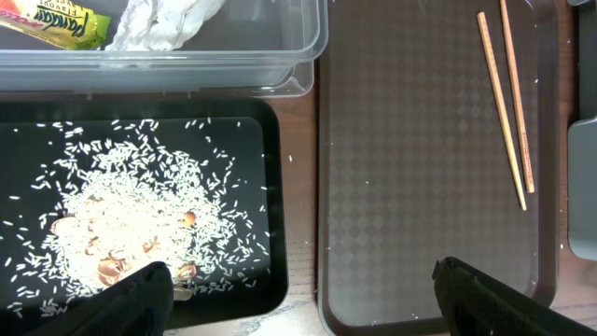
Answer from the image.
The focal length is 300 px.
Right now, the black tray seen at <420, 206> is 0.274 m from the gripper tips.
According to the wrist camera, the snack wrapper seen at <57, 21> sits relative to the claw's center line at 0.072 m up.
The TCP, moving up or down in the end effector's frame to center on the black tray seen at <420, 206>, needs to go 0.113 m down.
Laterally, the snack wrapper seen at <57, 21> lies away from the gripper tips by 0.198 m to the left.
